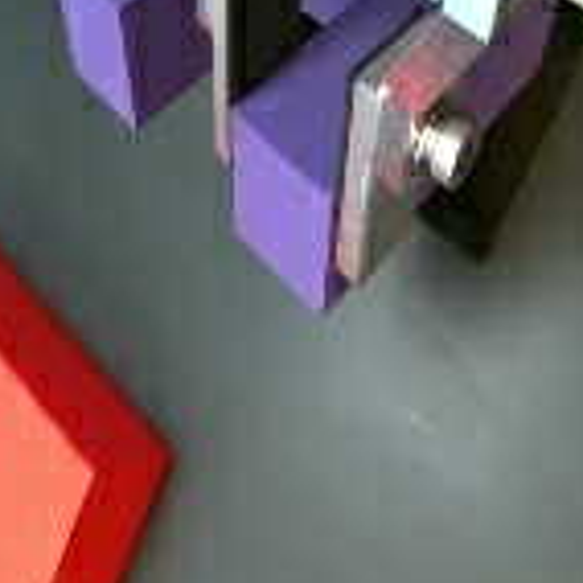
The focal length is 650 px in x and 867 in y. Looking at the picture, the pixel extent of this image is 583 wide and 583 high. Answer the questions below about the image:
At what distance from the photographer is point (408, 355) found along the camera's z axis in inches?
9.48

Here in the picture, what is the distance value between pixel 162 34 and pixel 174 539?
0.167 m

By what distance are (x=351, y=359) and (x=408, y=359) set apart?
2.2 centimetres

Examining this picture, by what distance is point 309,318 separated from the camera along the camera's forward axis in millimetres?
258

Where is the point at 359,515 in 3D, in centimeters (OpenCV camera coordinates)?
(2.6, 6.4, 24.6)

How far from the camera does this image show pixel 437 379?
23.6 centimetres

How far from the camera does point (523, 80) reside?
192 millimetres

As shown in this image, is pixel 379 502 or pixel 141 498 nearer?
pixel 379 502

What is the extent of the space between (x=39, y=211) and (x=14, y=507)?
0.398ft

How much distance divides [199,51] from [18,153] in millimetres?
173

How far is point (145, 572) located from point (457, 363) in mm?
155

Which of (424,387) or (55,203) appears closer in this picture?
(424,387)

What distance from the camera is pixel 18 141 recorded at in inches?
12.98

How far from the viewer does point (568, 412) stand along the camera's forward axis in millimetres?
218

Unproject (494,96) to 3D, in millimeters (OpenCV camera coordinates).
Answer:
(57, -41, 182)

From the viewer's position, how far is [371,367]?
246 millimetres

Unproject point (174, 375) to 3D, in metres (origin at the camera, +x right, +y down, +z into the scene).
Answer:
(-0.052, 0.028, 0.283)

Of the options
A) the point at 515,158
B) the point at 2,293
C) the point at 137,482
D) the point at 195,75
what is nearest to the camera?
the point at 195,75

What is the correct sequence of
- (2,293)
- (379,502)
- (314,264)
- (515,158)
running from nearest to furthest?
(314,264)
(515,158)
(379,502)
(2,293)

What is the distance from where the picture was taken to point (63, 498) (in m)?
0.237

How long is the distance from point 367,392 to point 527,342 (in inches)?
2.33

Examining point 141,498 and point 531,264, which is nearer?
point 531,264

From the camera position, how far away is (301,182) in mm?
145
